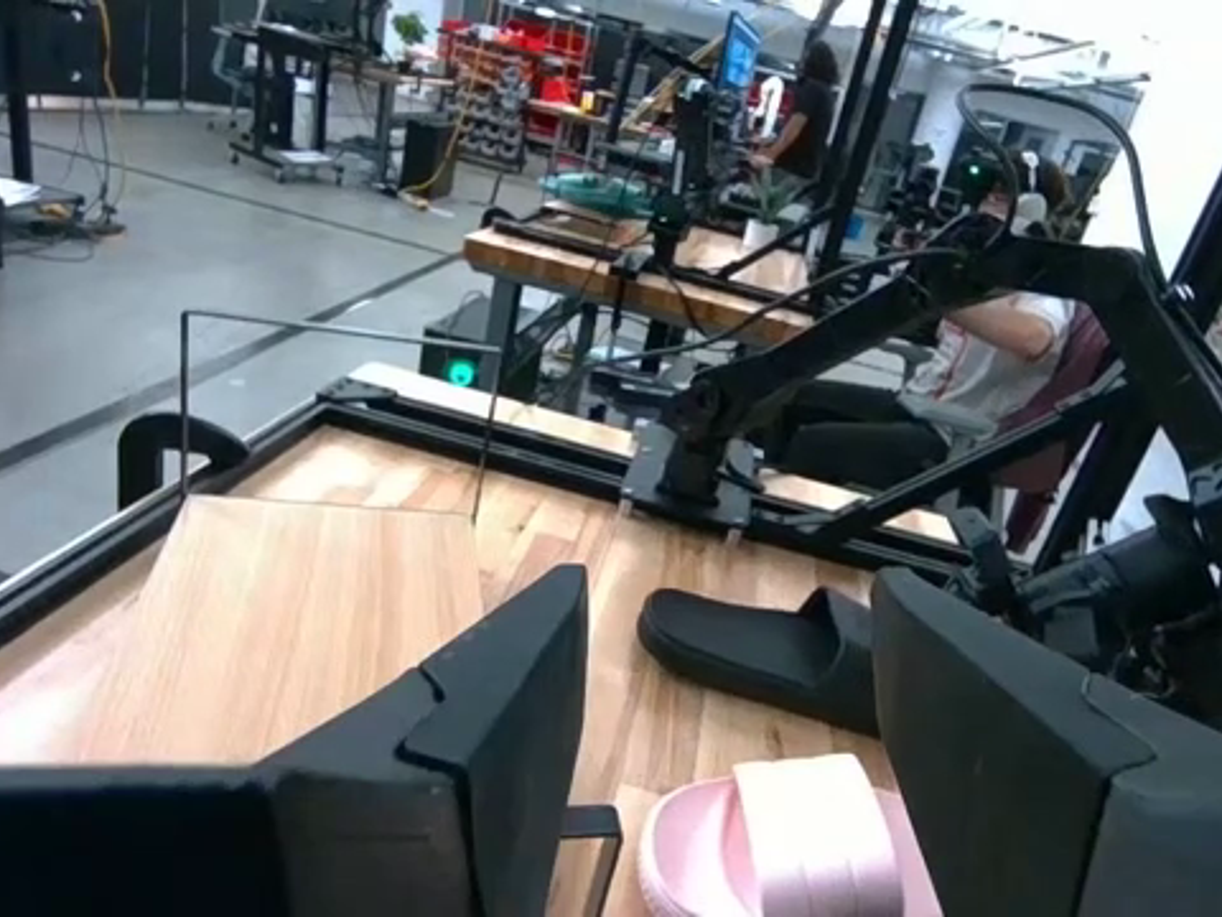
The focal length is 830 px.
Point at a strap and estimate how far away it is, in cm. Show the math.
Pixel: (810, 811)
Edges: (749, 854), (887, 826)
Size in the image = √((887 − 749)² + (854 − 826)²) = 141 px
Actual size ≈ 7.1 cm
Depth = focal length × actual size ÷ size in the image = 830 × 7.1 ÷ 141 = 41.8 cm
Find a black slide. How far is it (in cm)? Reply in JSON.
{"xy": [777, 658], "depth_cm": 59.5}
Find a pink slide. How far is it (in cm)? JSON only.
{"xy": [772, 841], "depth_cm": 41.6}
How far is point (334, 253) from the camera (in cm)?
439.4
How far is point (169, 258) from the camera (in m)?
3.764
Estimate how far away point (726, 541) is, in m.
0.795
